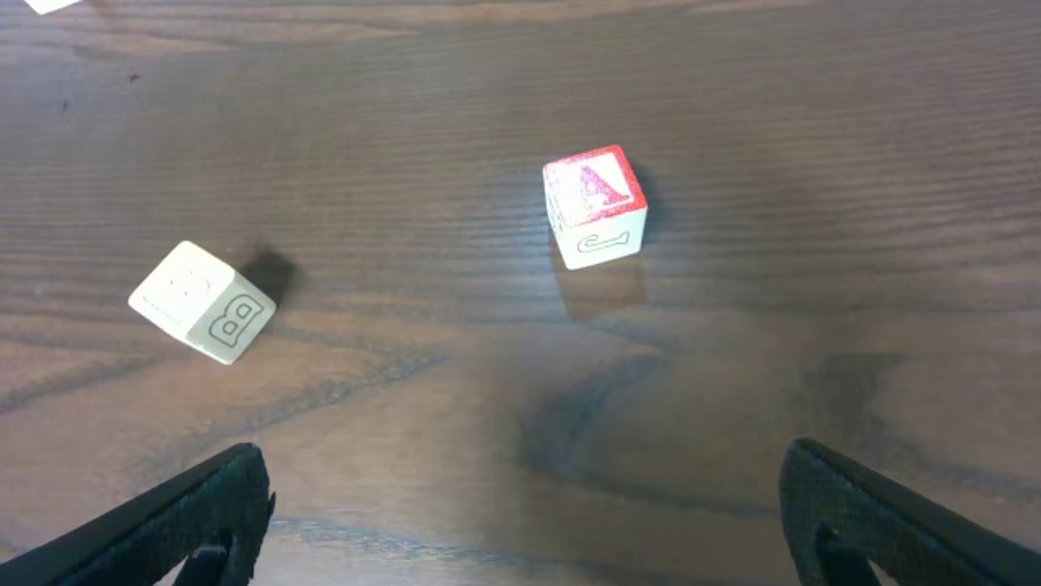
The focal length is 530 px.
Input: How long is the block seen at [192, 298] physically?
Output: Somewhere around 41 millimeters.
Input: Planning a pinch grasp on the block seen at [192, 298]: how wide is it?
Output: 29 millimeters wide.
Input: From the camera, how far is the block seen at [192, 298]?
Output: About 183 millimeters.
